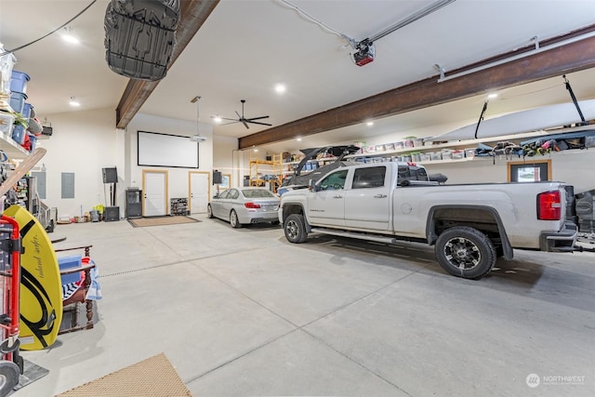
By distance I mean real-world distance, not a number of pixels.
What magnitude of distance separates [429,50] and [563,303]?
447 cm

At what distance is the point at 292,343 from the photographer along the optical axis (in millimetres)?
1906

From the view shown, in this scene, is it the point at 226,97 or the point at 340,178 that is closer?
the point at 340,178

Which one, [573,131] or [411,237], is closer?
[411,237]

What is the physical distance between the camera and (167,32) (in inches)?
87.1

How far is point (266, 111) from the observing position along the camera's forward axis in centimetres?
877

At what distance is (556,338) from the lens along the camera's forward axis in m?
1.96

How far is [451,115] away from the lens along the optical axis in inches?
297

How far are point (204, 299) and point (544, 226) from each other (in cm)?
377

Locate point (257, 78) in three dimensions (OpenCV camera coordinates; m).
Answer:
(-1.01, -2.99, 6.21)

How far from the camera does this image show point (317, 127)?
893 centimetres

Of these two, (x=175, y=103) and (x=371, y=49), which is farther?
(x=175, y=103)

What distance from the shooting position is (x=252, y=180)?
13.0m

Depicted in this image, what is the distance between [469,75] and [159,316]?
269 inches

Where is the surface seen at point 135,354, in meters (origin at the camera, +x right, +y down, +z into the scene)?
(-1.16, 1.12, 1.78)

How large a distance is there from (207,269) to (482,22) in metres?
5.68

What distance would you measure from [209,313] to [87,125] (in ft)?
35.3

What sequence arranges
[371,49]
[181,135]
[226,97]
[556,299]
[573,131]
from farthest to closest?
1. [181,135]
2. [226,97]
3. [573,131]
4. [371,49]
5. [556,299]

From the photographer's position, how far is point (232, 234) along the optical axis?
638cm

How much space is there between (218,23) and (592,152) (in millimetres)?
8314

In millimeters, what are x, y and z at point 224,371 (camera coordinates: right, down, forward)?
(-472, 1119, 1612)

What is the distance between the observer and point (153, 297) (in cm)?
274

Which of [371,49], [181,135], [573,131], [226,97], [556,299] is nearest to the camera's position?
[556,299]
